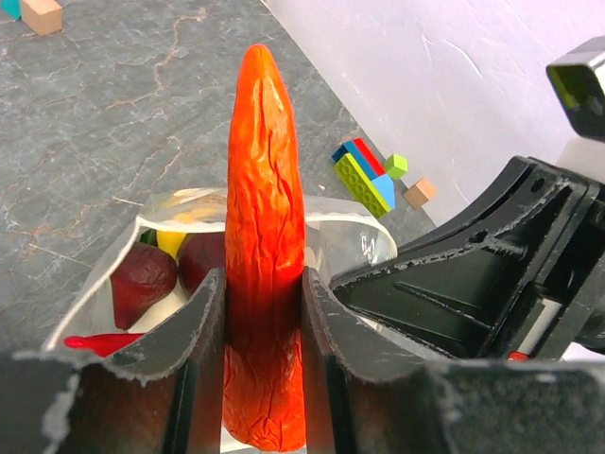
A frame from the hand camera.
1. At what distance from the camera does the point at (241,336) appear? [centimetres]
approx. 13.1 cm
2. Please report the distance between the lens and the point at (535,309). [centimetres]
approx. 18.4 cm
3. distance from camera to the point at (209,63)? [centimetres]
approx. 55.2 cm
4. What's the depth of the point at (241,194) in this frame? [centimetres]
approx. 11.9 cm
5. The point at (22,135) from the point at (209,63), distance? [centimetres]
approx. 26.3 cm
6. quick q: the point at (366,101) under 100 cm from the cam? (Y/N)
Y
